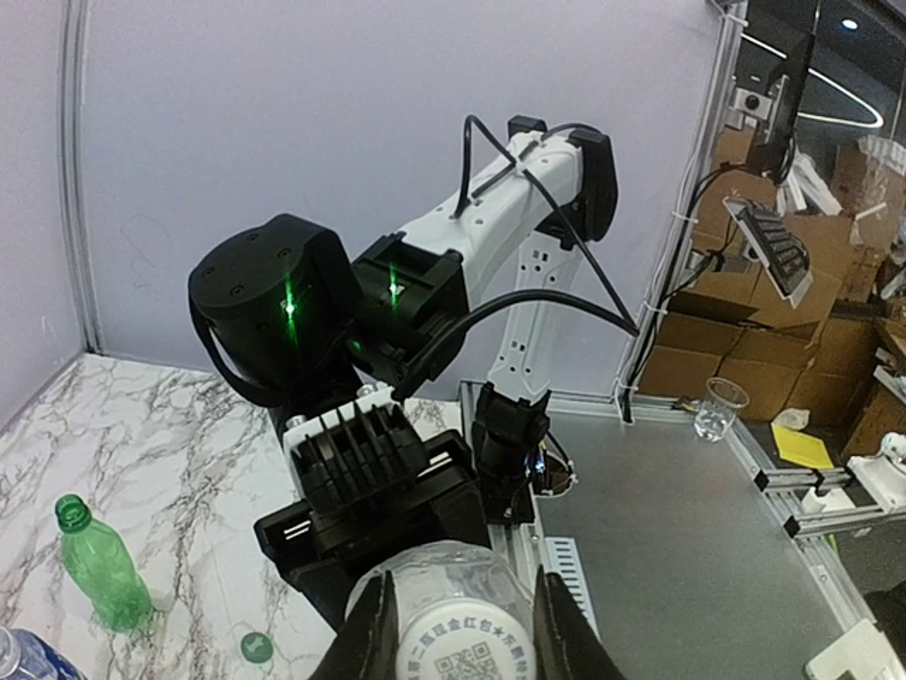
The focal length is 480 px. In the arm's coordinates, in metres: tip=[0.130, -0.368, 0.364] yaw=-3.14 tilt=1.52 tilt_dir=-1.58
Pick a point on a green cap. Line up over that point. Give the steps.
Green cap: at (74, 516)
Spot straight below the gripper: (466, 598)
Offset right in the picture ≈ -0.278 m
Offset up in the picture ≈ 0.123 m
Picture right, in the arm's axes = (cos(yaw), sin(yaw)) = (cos(-3.14), sin(-3.14)) = (-1.000, -0.002)
Picture up, in the arm's axes = (-sin(yaw), cos(yaw)) = (0.002, -1.000)
Move = offset right · picture right + offset up · picture up = -0.278 · (-1.000, -0.002) + 0.123 · (0.002, -1.000) = (0.278, -0.122) m
New position = tip + move = (0.130, -0.368) + (0.278, -0.122) = (0.408, -0.490) m
Length of the move = √(0.278² + (-0.122)²) = 0.304 m
Lined up to begin with (within 0.02 m)? 0.304 ≥ 0.02, so no
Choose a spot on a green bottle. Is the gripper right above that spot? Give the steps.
Green bottle: at (99, 565)
Spot straight below the gripper: (466, 598)
Offset right in the picture ≈ -0.266 m
Offset up in the picture ≈ 0.114 m
Picture right, in the arm's axes = (cos(yaw), sin(yaw)) = (cos(-3.14), sin(-3.14)) = (-1.000, -0.002)
Picture up, in the arm's axes = (-sin(yaw), cos(yaw)) = (0.002, -1.000)
Move = offset right · picture right + offset up · picture up = -0.266 · (-1.000, -0.002) + 0.114 · (0.002, -1.000) = (0.266, -0.113) m
New position = tip + move = (0.130, -0.368) + (0.266, -0.113) = (0.396, -0.481) m
Length of the move = √(0.266² + (-0.113)²) = 0.289 m
Lined up (within 0.02 m)? 0.289 ≥ 0.02, so no
